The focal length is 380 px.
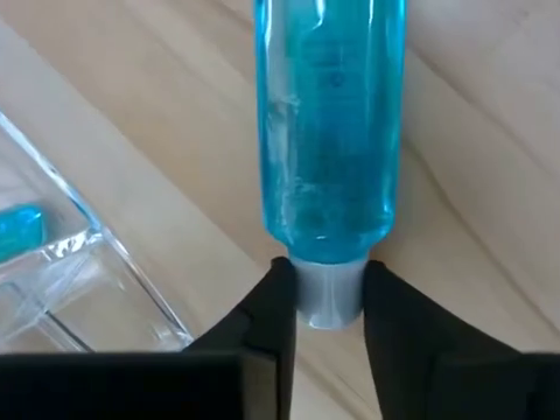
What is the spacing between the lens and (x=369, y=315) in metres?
0.090

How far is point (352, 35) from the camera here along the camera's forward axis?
0.265ft

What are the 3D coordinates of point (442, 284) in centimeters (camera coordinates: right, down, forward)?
(4.9, 2.2, 11.2)

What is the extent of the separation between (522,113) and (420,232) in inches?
1.60

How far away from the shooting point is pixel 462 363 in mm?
53

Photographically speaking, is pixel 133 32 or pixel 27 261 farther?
pixel 27 261

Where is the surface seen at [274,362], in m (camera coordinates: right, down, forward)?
(-0.001, 0.025, 0.062)

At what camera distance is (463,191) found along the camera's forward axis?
0.103 metres

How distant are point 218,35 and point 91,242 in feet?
0.303

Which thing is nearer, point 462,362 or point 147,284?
point 462,362

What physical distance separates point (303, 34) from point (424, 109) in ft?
0.132

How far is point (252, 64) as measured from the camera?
0.112 metres

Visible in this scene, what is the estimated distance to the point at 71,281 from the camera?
0.159 metres

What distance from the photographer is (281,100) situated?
0.088m

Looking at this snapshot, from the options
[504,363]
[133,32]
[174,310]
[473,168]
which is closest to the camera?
[504,363]

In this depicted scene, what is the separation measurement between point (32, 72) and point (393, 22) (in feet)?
0.412

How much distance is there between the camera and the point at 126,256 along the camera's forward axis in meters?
0.146
